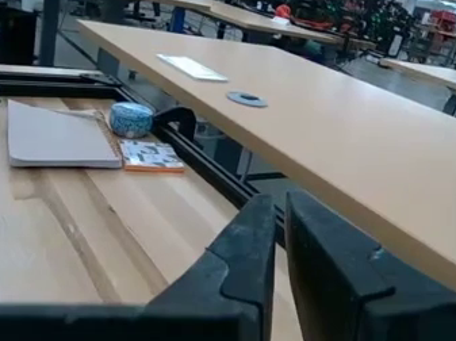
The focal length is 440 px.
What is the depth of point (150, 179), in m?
0.534
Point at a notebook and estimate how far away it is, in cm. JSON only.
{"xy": [56, 138], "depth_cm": 55.4}
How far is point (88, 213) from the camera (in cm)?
43.8
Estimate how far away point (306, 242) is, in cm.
8.5
